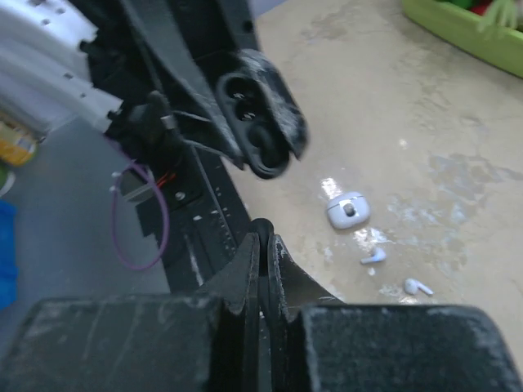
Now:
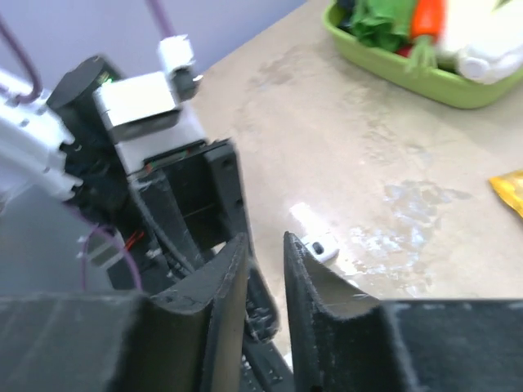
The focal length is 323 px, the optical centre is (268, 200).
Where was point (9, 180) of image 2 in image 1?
[54, 110]
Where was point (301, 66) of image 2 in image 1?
[357, 21]
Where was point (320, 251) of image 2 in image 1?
[352, 214]
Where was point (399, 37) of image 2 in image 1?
out of view
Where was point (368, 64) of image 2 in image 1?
[433, 23]
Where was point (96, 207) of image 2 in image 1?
[132, 139]
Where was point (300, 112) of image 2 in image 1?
[349, 70]
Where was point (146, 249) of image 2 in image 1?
[176, 190]
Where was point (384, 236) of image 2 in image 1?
[421, 208]
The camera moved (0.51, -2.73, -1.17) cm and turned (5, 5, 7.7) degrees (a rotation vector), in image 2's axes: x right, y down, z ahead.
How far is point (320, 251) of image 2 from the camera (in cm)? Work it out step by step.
Same point in image 1: (352, 214)
Lens distortion: small
With the camera's turn undone = (352, 214) rotated by (-5, -5, -7.7) degrees = (326, 232)
Parallax in y = 232 - 251 = -19 px
Pixels from centre = 232 - 200 = 32 px
Depth = (focal length * move down - pixels from centre * move ahead) / parallax = (323 * (-2.73) - 32 * (-1.17)) / (-19) = (-881.79 - (-37.44)) / (-19) = -844.35 / (-19) = 44.4 cm
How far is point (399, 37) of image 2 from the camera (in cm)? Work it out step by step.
Same point in image 1: out of view, so can't triangulate
Depth by eye: about 47.5 cm
